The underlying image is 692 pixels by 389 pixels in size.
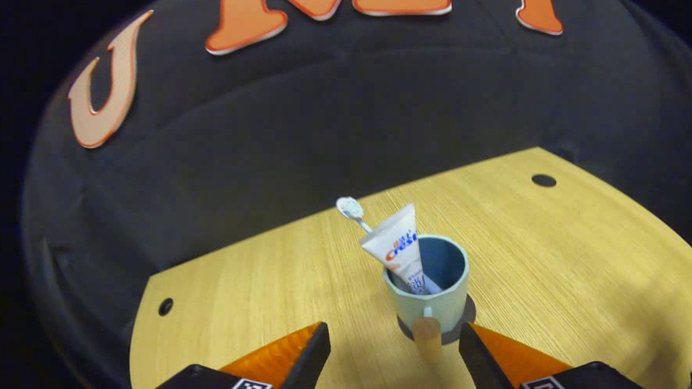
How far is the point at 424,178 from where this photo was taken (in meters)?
0.439

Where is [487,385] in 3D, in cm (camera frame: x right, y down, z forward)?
(5.5, 8.9, 6.0)

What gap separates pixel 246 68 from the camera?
281 mm

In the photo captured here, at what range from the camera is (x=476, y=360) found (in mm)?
81

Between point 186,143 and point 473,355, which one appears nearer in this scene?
point 473,355

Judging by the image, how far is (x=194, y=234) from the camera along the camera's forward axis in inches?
16.59

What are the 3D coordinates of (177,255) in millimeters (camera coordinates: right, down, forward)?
(-377, 129, 440)

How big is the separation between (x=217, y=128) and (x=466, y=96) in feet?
1.279

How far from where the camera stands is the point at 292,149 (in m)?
0.371

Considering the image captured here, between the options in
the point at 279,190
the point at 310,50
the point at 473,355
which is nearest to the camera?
the point at 473,355

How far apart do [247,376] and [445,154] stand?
17.39 inches

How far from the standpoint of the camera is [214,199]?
389 millimetres

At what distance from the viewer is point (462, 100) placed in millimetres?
354

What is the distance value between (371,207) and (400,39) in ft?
1.012

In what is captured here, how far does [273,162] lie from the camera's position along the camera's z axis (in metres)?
0.377

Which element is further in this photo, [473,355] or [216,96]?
[216,96]

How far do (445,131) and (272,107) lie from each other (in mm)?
278

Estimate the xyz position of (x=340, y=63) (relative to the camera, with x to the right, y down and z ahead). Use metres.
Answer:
(-0.015, -0.210, 0.304)

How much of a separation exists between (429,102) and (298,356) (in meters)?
0.389

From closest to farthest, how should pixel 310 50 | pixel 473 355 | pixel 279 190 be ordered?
pixel 473 355
pixel 310 50
pixel 279 190

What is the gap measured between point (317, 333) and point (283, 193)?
321 mm

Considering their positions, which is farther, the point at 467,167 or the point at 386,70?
the point at 467,167

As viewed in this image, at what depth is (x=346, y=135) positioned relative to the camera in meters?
0.374
